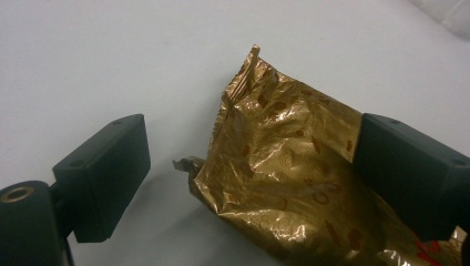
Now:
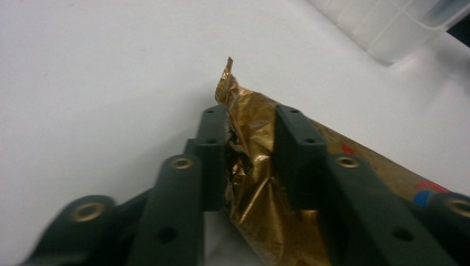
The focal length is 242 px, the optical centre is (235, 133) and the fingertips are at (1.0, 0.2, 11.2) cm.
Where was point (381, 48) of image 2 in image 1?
[462, 18]
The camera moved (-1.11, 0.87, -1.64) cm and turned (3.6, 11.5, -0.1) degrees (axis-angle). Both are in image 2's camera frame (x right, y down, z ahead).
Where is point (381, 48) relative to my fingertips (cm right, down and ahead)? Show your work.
Same point in image 1: (462, 18)
Lens distortion: small
Corrected for the turn = (462, 18) rotated by (-3.6, -11.5, 0.1) degrees = (380, 51)
Parallax in y = 51 - 48 = 3 px, too small to triangulate
Depth: about 27.0 cm
Right of the camera: about 16.6 cm
Down from the camera: about -9.6 cm
From the fingertips = (right, down, depth) - fingertips = (16.6, -9.6, 27.0) - (1.0, 0.2, 11.2) = (15.6, -9.8, 15.8) cm
Between the fingers? no
